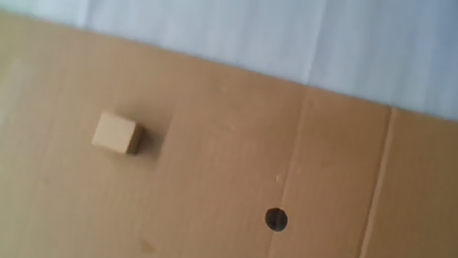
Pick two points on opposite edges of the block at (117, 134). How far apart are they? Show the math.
Physical size ~ 2.8 cm
Edge pixels: (112, 149), (123, 118)
Size in the image = sqrt((123 - 112)**2 + (149 - 118)**2) = 33 px
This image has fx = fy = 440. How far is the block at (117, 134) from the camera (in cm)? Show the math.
Distance = focal length * physical size / size in the image = 440 * 2.8 / 33 = 37.3 cm
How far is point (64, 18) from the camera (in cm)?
41.0
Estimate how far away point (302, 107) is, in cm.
42.1
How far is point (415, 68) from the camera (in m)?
0.434
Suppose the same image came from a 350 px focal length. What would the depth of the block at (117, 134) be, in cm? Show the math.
Distance = focal length * physical size / size in the image = 350 * 2.8 / 33 = 29.7 cm
